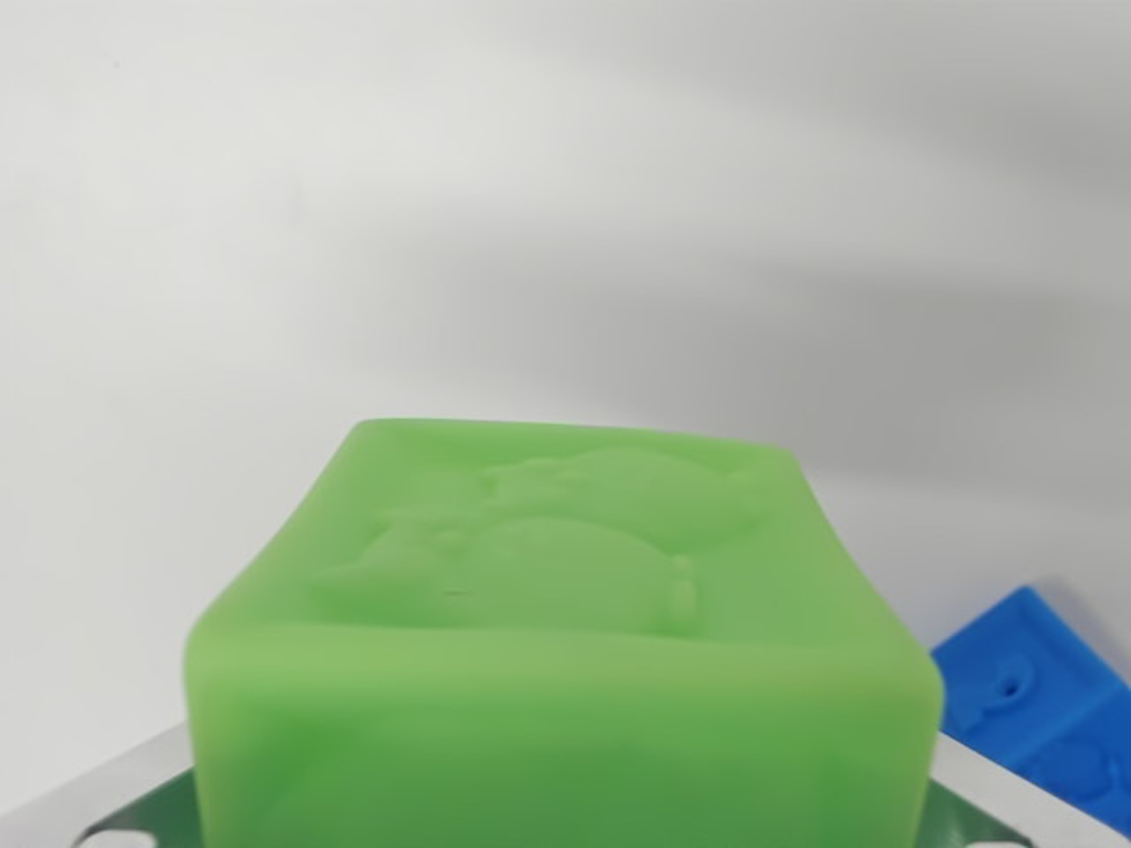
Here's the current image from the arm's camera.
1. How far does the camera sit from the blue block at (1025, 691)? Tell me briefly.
Looks like 23.9 cm.
